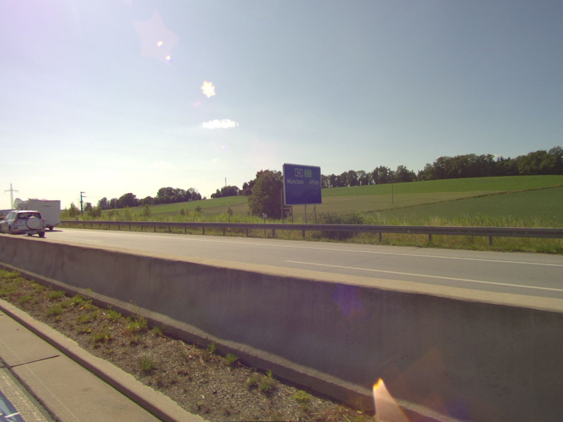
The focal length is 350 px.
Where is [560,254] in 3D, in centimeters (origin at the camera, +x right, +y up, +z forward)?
(847, -127, 1121)

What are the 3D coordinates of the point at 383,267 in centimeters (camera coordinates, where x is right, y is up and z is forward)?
(246, -131, 865)

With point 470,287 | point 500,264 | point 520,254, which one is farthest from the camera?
point 520,254

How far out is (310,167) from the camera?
22274 millimetres

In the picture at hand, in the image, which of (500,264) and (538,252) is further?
(538,252)

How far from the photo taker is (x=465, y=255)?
10972 mm

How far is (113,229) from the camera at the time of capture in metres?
30.6

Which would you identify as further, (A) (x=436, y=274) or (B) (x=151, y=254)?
(B) (x=151, y=254)

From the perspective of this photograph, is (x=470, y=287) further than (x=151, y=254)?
No

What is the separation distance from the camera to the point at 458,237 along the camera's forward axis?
48.9 ft

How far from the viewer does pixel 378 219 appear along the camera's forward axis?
66.5 feet

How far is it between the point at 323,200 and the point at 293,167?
117 inches

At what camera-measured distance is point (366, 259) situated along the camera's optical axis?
33.4 feet

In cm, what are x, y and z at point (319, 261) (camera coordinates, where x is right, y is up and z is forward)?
(103, -134, 974)

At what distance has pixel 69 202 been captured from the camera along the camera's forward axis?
29799 mm

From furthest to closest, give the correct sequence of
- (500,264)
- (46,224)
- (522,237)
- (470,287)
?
(46,224), (522,237), (500,264), (470,287)

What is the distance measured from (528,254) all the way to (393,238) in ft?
18.4

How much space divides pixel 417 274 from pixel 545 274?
8.29 ft

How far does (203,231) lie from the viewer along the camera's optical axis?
22725 millimetres

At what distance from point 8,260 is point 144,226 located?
18.9 metres

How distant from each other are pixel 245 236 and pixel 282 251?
7679 mm

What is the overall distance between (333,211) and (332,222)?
0.58 metres

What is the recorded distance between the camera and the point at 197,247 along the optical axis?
14.0 meters
